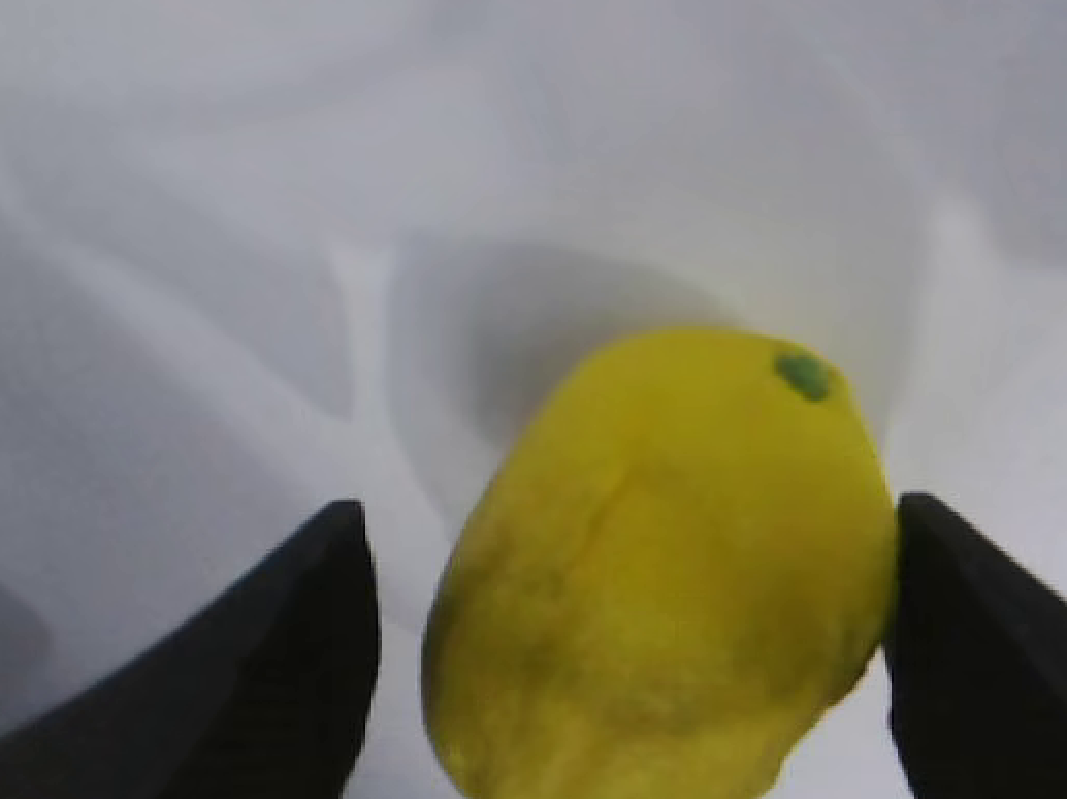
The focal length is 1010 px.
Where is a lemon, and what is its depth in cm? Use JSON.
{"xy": [667, 587], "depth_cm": 9.6}
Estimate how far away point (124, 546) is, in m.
0.17
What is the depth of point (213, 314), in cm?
14.6
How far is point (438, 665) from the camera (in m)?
0.11
